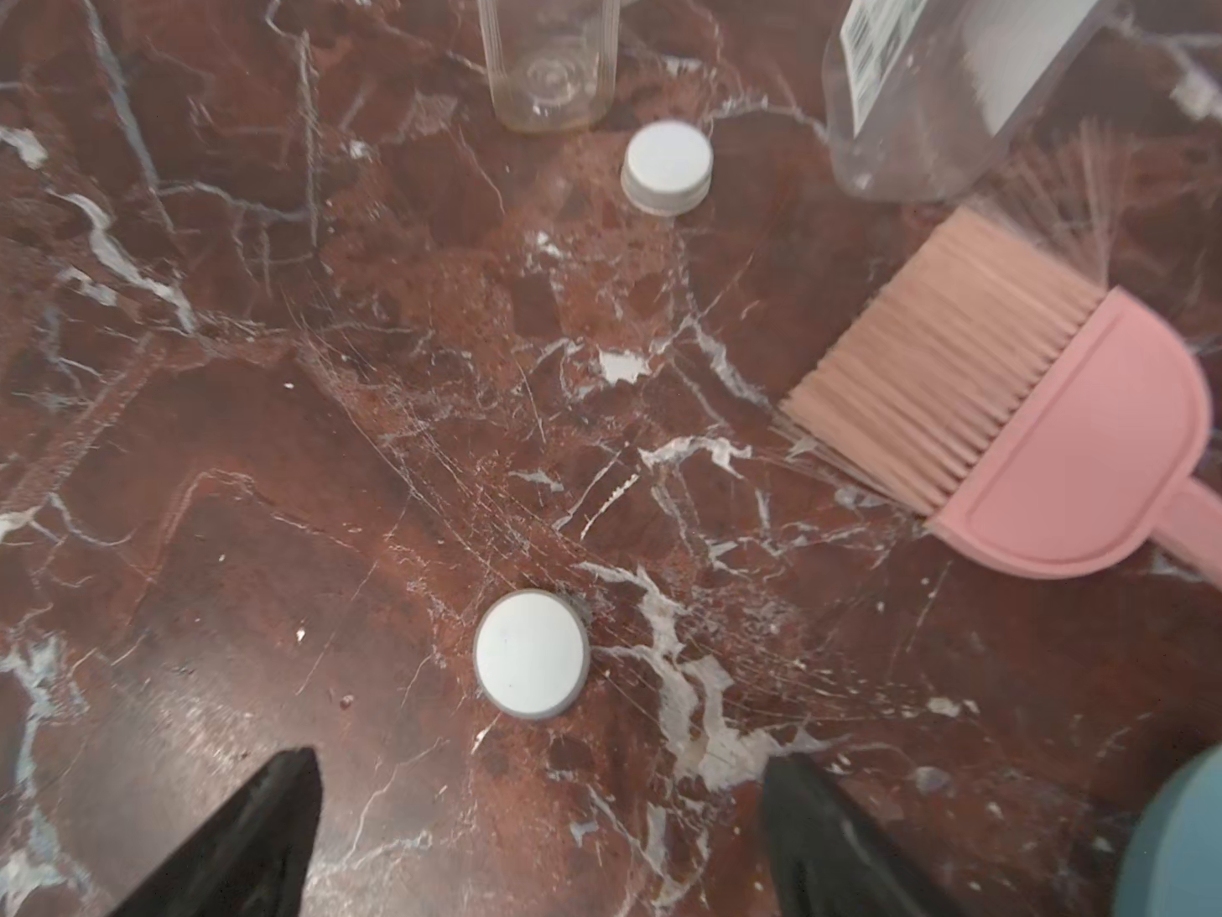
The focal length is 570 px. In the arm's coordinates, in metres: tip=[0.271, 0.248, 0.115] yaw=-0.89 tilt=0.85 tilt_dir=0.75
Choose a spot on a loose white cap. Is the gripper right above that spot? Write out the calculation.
Loose white cap: pixel (531, 653)
Where the gripper would land: (564, 737)
Offset right in the picture: about -0.010 m
Offset up in the picture: about 0.025 m
Picture right, in the arm's axes = (cos(yaw), sin(yaw)) = (cos(-0.89), sin(-0.89)) = (0.629, -0.777)
Picture up, in the arm's axes = (-sin(yaw), cos(yaw)) = (0.777, 0.629)
Move = offset right * picture right + offset up * picture up = -0.010 * (0.629, -0.777) + 0.025 * (0.777, 0.629) = (0.013, 0.023) m
New position = tip + move = (0.271, 0.248) + (0.013, 0.023) = (0.284, 0.271) m
Length of the move = sqrt(0.013^2 + 0.023^2) = 0.026 m
Lined up (within 0.02 m)? 0.026 >= 0.02, so no
